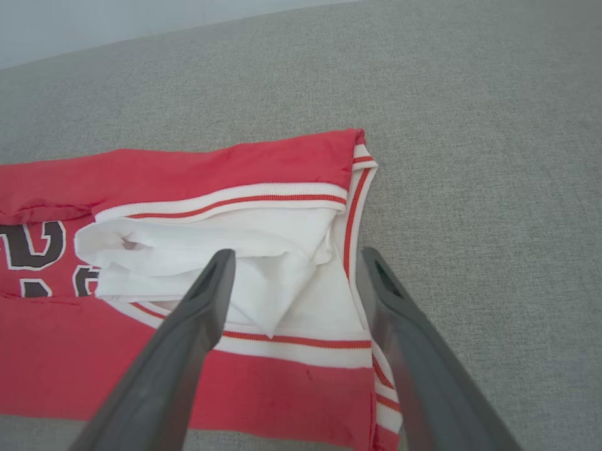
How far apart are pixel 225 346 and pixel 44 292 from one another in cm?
13.7

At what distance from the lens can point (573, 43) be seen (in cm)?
25.5

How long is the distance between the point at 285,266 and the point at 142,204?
0.356ft

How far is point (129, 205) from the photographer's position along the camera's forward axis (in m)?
0.198

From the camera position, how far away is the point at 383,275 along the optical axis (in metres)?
0.094

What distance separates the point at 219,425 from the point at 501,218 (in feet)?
0.639

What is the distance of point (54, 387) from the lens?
0.167 metres

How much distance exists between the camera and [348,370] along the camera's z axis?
0.464ft

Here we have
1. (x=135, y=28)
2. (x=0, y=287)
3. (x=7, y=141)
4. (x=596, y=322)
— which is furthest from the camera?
(x=135, y=28)

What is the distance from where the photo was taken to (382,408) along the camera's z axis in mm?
136

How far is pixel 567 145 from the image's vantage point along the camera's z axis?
197 millimetres

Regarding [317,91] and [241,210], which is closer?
[241,210]

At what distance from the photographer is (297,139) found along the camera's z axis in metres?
0.203

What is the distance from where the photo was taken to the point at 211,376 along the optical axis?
0.155 metres

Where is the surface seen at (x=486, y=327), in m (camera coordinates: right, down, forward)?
(0.098, 0.054, 0.152)

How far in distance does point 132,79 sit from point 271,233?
0.257m

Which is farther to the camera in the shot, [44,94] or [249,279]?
[44,94]

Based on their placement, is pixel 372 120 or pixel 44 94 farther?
pixel 44 94

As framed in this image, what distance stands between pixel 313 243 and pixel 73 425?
0.178 m

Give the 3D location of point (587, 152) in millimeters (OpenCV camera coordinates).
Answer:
(189, -49, 193)

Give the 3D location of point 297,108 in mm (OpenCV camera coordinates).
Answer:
(-2, -92, 245)

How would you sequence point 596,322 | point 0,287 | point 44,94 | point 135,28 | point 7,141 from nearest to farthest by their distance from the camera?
point 596,322 → point 0,287 → point 7,141 → point 44,94 → point 135,28

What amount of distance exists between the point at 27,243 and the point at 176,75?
194mm
